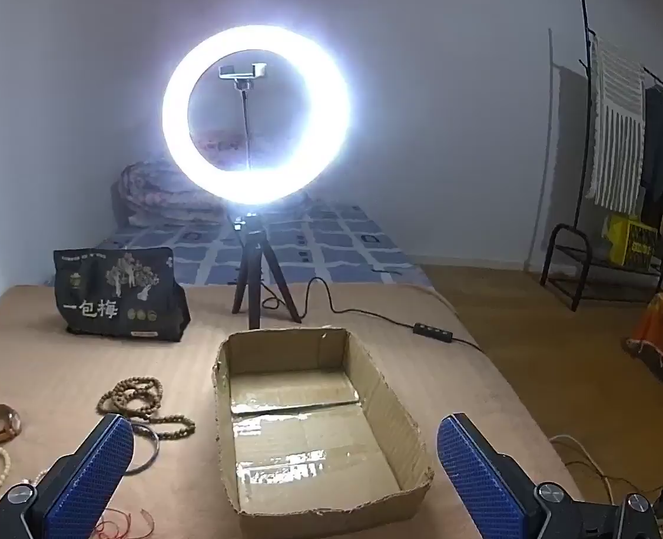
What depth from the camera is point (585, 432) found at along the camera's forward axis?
0.789 meters

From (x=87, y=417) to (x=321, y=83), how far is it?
20.36 inches

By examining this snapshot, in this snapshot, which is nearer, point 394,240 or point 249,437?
point 249,437

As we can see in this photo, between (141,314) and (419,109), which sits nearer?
(141,314)

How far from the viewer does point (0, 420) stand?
11.19 inches

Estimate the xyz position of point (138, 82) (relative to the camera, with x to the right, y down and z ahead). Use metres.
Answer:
(-0.791, -0.840, 1.251)

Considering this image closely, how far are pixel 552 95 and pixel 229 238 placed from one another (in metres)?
1.995

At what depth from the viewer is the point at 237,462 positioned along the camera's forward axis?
0.311 metres

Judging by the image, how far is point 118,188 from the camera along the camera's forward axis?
1.168m

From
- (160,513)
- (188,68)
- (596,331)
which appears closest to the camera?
(160,513)

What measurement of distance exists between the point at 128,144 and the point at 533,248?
2.237m

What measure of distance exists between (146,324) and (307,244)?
639 mm

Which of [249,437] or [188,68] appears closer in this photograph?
[249,437]

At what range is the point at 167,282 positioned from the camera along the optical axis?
1.633 ft

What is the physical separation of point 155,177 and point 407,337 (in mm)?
1038

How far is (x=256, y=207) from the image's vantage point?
20.38 inches

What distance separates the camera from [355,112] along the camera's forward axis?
1645 mm

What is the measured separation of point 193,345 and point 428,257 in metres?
1.645

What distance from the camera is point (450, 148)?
1759 mm

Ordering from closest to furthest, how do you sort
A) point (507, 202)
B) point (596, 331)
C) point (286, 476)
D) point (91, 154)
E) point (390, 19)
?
1. point (286, 476)
2. point (91, 154)
3. point (596, 331)
4. point (390, 19)
5. point (507, 202)

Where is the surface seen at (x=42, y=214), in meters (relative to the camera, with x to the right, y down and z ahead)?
(-0.749, -0.173, 0.724)

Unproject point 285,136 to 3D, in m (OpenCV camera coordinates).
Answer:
(-0.060, -0.188, 0.482)

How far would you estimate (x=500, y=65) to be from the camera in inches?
63.07
